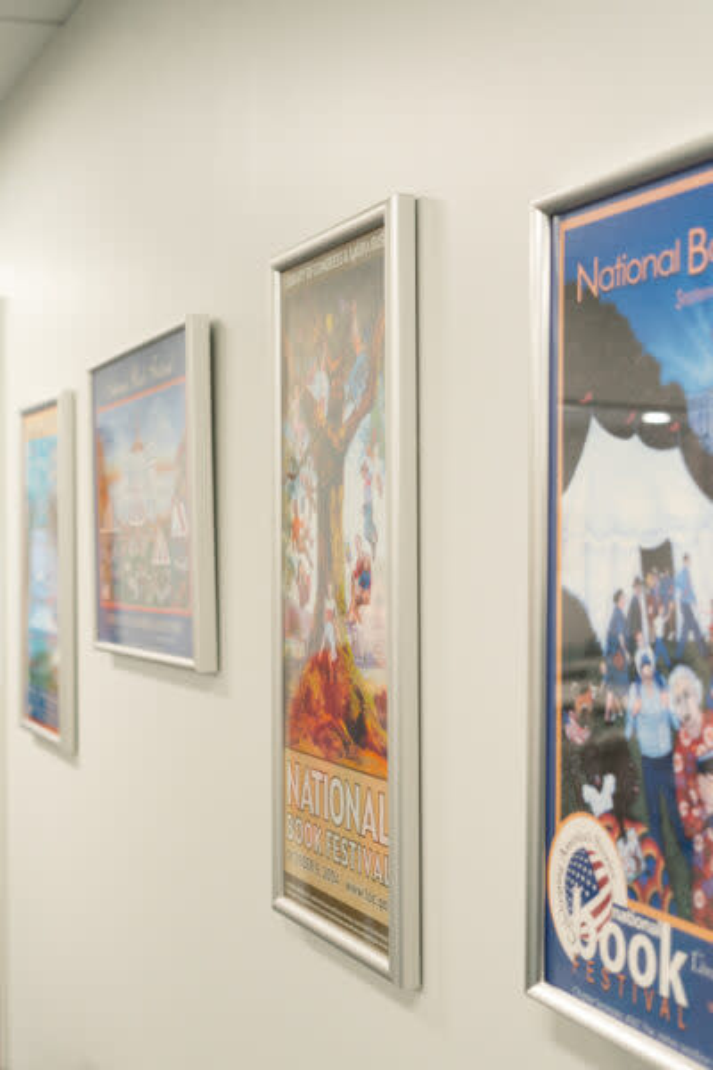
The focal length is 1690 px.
Prompt: Order the blue poster @ (143, 502) and the silver metal frame @ (400, 601) by distance to the camera: which is closest?
Response: Going with the silver metal frame.

Prompt: How distant is the point at (512, 8) from the silver metal frame @ (400, 601)? In metres, please.
Response: It's about 0.73 meters.

Prompt: So how far is the blue poster @ (143, 502) from the point at (540, 553)? In metres, please.
Response: My estimate is 1.19 meters.

Prompt: Along the viewing direction, how far away is the point at (539, 305)? In metres, please.
Response: Roughly 1.91 meters.

Prompt: Give me the range from the camera to the point at (540, 553). In metres, please.
Response: About 1.91 meters.

Prompt: The point at (694, 566) and the point at (539, 305): distance? In metres, please.
Response: approx 0.36 meters

Prompt: Report the depth value at the point at (512, 8). In metres, please.
Response: Roughly 1.99 meters.

